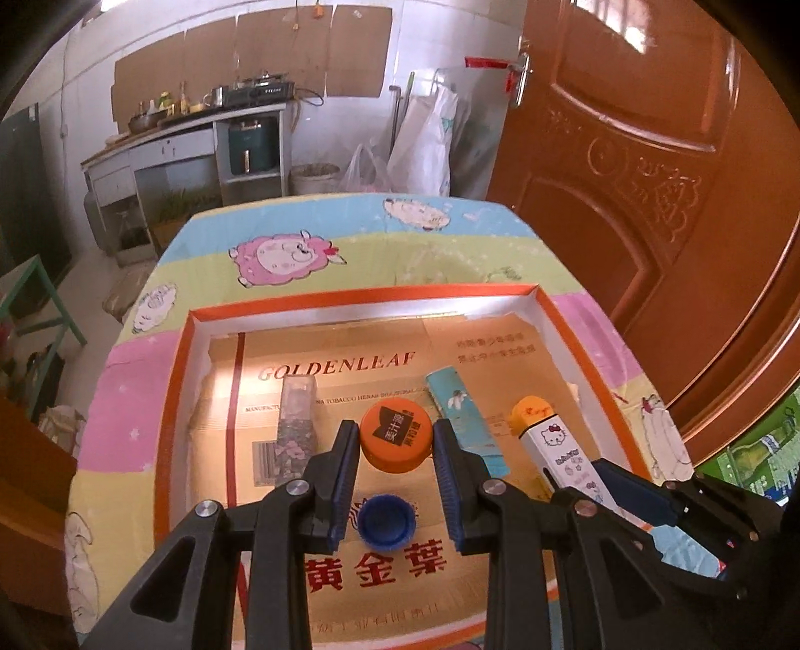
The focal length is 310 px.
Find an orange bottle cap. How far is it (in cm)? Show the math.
Pixel: (395, 429)
Edge pixels: (396, 397), (396, 473)
Apparent size = 473 − 397 = 76 px
True size ≈ 3.1 cm
Depth = focal length × true size / apparent size = 310 × 3.1 / 76 = 12.6 cm
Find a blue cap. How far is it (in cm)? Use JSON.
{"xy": [387, 520], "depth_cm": 14.1}
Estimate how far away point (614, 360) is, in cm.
25.9
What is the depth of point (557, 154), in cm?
57.1
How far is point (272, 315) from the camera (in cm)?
21.8
